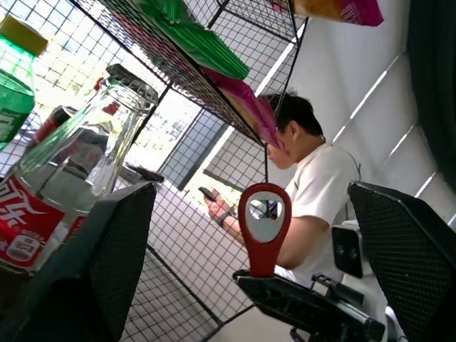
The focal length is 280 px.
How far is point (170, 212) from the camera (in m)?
0.600
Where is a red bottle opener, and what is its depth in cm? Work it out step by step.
Location: (263, 233)
Edges: (265, 183), (265, 276)
Size in pixels = 276 - 183 = 93 px
Physical size ~ 6.6 cm
Distance = focal length * physical size / size in pixels = 280 * 6.6 / 93 = 19.9 cm
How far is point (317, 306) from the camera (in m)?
0.196
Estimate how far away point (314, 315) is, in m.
0.196
